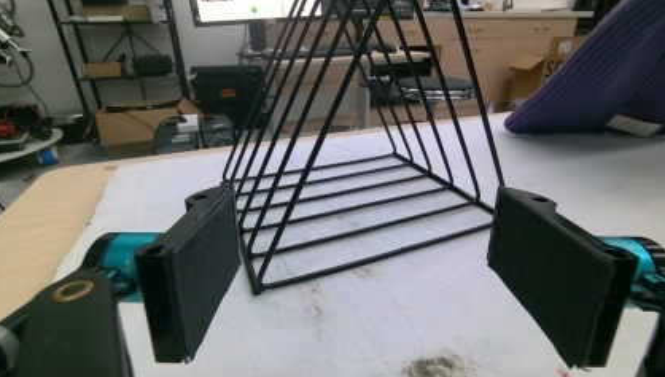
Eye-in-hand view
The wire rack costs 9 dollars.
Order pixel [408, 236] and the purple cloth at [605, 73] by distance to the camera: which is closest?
Pixel [408, 236]

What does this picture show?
A gripper with two black jaws is positioned around a black wire rack on a white-covered table in a cluttered workspace.

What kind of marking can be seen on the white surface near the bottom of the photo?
There are dark, speckled smudges on the white surface.

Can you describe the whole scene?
A black wire rack with a triangular shape stands on a white-covered table, with a gripper's two black jaws in front of it. Something purple lies on the right side of the table. Behind it is a cluttered room with shelving, cardboard boxes, wooden cabinets and part of a lit screen.

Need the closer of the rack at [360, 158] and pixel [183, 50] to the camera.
The rack at [360, 158]

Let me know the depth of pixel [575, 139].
Approx. 43.7 cm

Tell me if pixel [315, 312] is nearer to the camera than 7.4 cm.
No

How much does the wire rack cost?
The wire rack costs 9 dollars.

